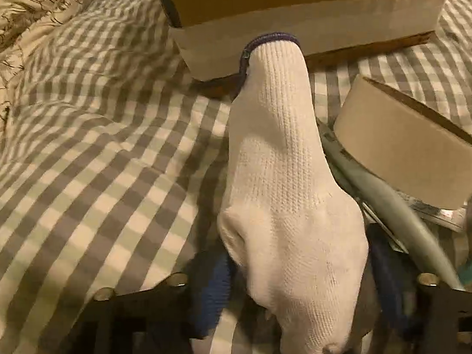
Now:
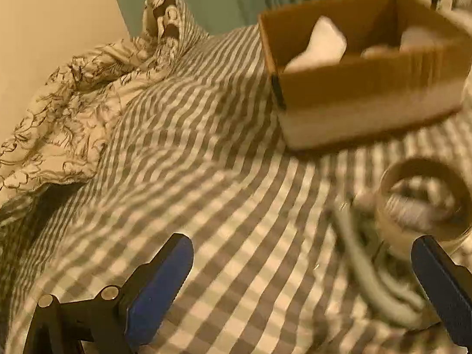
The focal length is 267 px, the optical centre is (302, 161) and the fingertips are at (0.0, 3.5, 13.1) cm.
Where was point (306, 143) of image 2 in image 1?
[215, 72]
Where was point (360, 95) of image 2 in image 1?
out of view
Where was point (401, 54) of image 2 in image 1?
out of view
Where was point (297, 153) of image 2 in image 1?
[206, 88]
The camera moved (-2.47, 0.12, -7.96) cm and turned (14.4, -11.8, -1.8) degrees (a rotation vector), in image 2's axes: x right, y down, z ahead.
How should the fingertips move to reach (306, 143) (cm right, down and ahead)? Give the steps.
Match in image 1: (215, 72)
Lens distortion: too large to triangulate
Depth: about 26.9 cm
Right of the camera = (x - centre x) * depth / focal length = (306 - 302) * 26.9 / 267 = 0.4 cm
Down from the camera = (y - centre y) * depth / focal length = (143 - 161) * 26.9 / 267 = -1.8 cm
Offset = (right, down, depth) - fingertips = (0.4, -1.8, 26.9) - (0.0, 3.5, 13.1) = (0.4, -5.3, 13.8) cm
Between the fingers? no
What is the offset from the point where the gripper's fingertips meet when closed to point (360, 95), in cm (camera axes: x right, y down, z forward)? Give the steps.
Match in image 1: out of view, so can't triangulate
Depth: about 23.2 cm
Right of the camera: about 5.3 cm
Down from the camera: about -6.0 cm
Offset = (right, down, depth) - fingertips = (5.3, -6.0, 23.2) - (0.0, 3.5, 13.1) = (5.3, -9.5, 10.1) cm
Between the fingers? no
